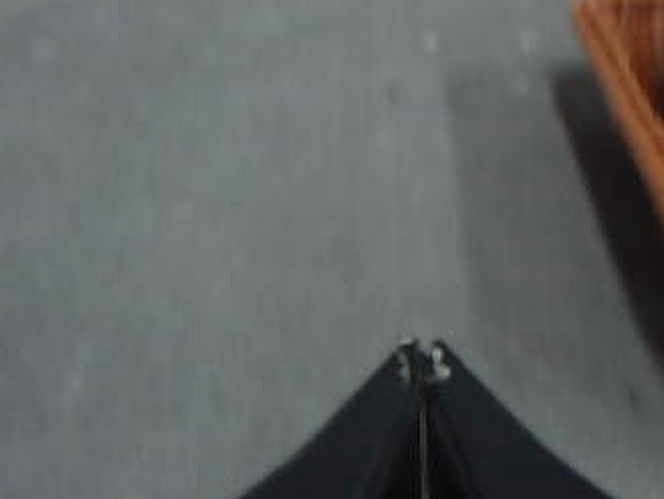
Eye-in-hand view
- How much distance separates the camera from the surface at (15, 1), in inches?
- The surface at (15, 1) sits about 24.4 in away.
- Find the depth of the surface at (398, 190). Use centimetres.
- Approximately 41.2 cm.
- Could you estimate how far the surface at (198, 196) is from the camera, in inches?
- Around 16.1 in.
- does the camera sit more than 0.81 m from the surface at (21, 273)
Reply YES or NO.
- NO
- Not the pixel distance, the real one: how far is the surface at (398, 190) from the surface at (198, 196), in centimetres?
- 8.8 cm
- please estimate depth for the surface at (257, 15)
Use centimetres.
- About 60.1 cm from the camera.
